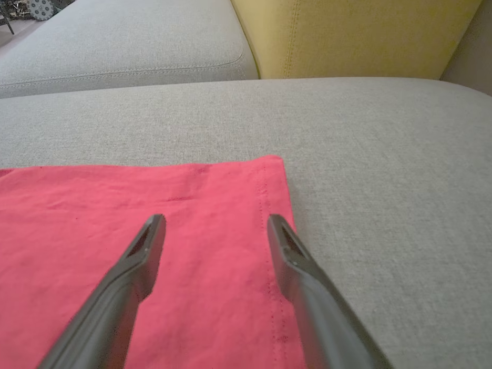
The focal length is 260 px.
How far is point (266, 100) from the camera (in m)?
0.275
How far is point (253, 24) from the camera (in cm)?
53.7
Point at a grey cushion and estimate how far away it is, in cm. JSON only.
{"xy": [131, 38], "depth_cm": 49.7}
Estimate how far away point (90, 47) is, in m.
0.489
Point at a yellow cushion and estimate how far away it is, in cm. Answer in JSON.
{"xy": [320, 33], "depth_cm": 38.3}
